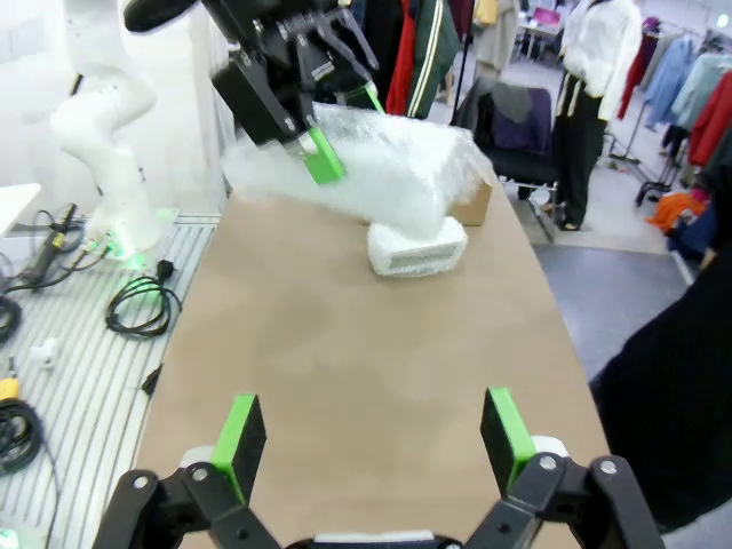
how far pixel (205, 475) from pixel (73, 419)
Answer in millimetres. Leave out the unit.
687
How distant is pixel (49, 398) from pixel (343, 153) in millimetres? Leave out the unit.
709
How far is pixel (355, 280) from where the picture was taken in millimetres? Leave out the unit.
658
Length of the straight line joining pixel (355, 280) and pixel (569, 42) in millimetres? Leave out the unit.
2071
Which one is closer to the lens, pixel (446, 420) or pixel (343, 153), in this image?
pixel (343, 153)
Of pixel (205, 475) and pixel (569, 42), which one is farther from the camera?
pixel (569, 42)
